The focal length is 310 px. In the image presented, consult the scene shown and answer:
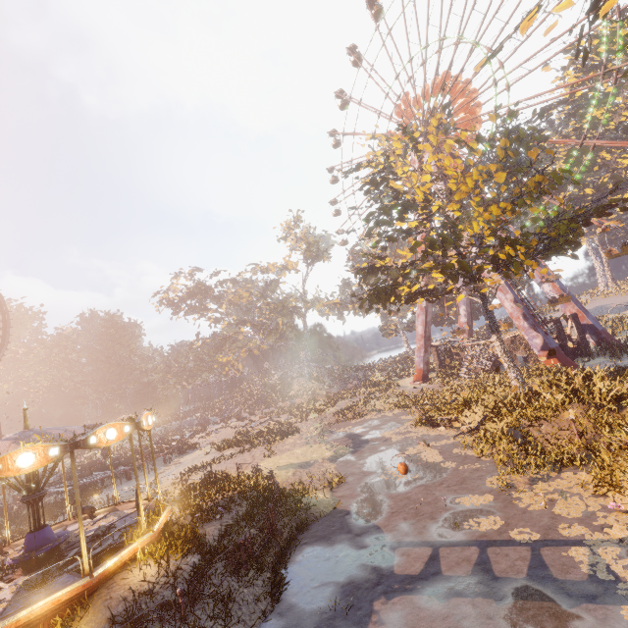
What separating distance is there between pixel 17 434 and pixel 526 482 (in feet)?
58.3

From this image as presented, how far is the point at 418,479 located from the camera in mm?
13570

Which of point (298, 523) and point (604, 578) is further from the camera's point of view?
point (298, 523)

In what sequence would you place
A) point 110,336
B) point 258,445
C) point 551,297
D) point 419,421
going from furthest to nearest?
1. point 110,336
2. point 551,297
3. point 258,445
4. point 419,421

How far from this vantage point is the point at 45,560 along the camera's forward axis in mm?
10258

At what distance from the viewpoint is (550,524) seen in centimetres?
883

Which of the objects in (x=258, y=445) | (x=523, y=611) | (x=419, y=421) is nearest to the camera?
(x=523, y=611)

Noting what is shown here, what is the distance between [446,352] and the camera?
3578 centimetres

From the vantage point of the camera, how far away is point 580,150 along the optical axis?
4069cm

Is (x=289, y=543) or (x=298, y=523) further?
(x=298, y=523)

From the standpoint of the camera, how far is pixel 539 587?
22.8ft

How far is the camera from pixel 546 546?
809 centimetres

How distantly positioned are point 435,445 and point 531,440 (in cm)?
462

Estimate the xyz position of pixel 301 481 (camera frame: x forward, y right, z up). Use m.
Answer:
(15.80, -0.62, -8.42)

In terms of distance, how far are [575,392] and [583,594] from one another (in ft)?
35.3

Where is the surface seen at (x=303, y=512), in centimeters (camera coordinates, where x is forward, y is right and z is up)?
(1245, -41, -788)

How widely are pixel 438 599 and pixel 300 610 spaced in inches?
134

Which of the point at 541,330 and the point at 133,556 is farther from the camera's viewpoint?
the point at 541,330

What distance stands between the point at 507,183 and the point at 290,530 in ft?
65.4

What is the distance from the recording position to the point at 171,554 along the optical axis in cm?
968

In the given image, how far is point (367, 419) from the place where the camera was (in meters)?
27.1

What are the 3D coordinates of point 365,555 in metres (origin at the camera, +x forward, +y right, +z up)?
(9.44, 1.55, -7.27)

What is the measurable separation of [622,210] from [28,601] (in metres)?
27.5
